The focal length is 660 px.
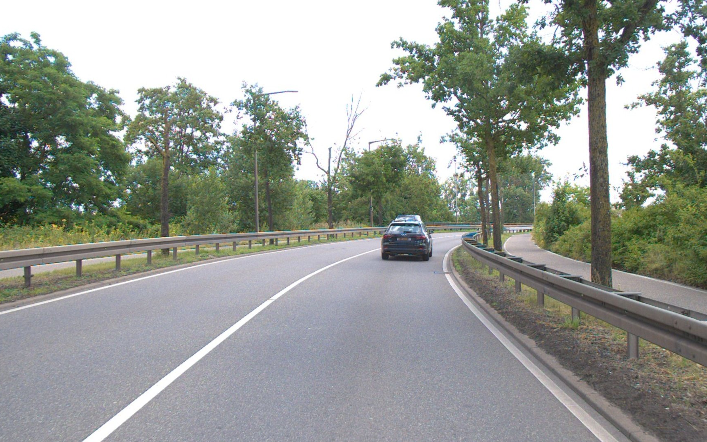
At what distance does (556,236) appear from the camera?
27.5 metres

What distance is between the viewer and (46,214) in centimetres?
3426

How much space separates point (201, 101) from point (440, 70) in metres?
41.5

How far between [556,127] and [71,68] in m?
29.9

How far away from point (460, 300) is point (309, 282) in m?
4.28

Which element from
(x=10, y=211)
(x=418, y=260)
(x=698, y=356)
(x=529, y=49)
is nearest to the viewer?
(x=698, y=356)

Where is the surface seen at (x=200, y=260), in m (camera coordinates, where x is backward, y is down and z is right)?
(-20.80, 1.16, -4.78)

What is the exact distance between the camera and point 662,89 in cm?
1891

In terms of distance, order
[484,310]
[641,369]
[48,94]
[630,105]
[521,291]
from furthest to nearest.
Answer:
[48,94], [630,105], [521,291], [484,310], [641,369]

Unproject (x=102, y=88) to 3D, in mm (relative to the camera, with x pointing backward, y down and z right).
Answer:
(-40012, -7586, -15059)

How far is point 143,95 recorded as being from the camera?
194 feet

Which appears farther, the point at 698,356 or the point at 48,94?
the point at 48,94

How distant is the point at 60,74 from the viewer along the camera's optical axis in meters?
37.6

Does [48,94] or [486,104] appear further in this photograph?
[48,94]

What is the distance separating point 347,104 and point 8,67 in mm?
20404

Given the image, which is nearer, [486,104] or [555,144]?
[486,104]

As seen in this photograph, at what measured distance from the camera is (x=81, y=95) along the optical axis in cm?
3566

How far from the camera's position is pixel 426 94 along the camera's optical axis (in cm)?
2041

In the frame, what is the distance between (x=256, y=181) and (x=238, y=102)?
7.61m

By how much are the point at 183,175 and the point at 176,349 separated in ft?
176

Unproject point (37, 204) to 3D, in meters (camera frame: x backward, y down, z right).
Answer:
(-36.04, -0.83, -17.00)

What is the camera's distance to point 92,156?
37.1m

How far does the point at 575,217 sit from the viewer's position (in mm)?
28854
